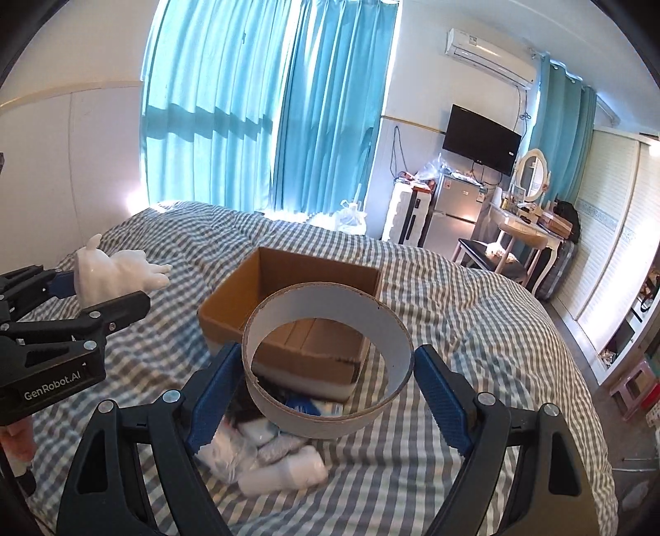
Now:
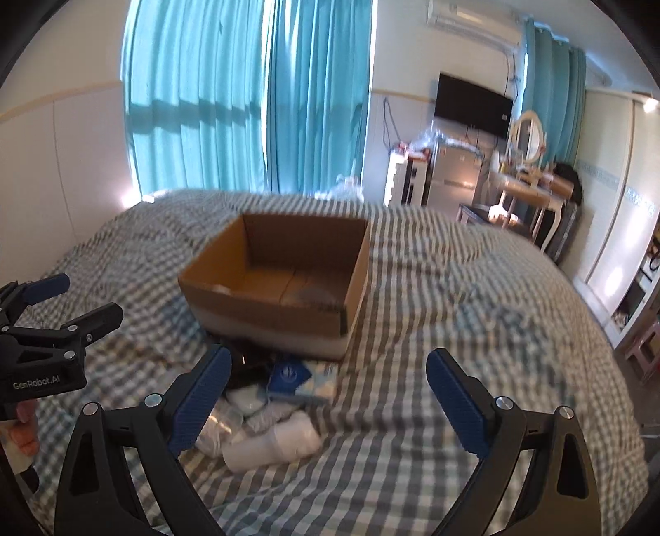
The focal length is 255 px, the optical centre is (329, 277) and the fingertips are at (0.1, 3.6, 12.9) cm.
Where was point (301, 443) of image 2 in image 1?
[311, 474]
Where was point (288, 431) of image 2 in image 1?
[298, 463]
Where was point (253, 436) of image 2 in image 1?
[265, 465]
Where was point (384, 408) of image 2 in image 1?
[384, 447]
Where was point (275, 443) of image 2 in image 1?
[287, 473]
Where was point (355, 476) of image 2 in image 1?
[359, 504]
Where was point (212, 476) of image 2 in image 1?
[226, 499]
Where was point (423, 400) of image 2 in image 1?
[418, 442]
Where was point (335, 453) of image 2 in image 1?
[341, 483]
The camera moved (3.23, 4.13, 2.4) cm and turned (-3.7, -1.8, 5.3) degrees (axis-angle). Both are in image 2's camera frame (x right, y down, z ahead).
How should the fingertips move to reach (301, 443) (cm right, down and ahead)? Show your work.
In image 1: (311, 474)
Lens distortion: too large to triangulate
Depth ≈ 20.0 cm
Right of the camera ≈ -2.7 cm
Down from the camera ≈ 15.5 cm
From the fingertips = (right, down, depth) - fingertips = (-2.7, 15.5, 20.0) - (0.1, 3.6, 12.9) = (-2.8, 11.9, 7.1) cm
Between the fingers? no
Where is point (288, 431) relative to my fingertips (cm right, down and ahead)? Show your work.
In image 1: (298, 463)
Lens distortion: too large to triangulate
Depth ≈ 20.8 cm
Right of the camera ≈ -4.0 cm
Down from the camera ≈ 14.7 cm
From the fingertips = (right, down, depth) - fingertips = (-4.0, 14.7, 20.8) - (0.1, 3.6, 12.9) = (-4.1, 11.1, 7.9) cm
Between the fingers? no
